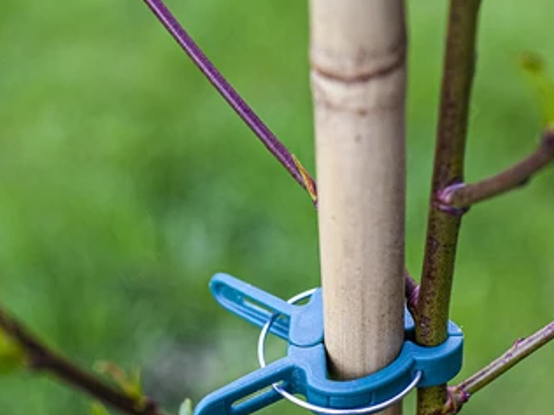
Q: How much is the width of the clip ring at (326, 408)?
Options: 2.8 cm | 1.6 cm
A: 2.8 cm
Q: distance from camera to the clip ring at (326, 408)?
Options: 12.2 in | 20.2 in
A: 12.2 in
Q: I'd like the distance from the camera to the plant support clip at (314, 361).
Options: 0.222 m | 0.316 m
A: 0.316 m
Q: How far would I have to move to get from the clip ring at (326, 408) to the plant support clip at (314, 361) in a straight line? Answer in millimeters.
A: 11 mm
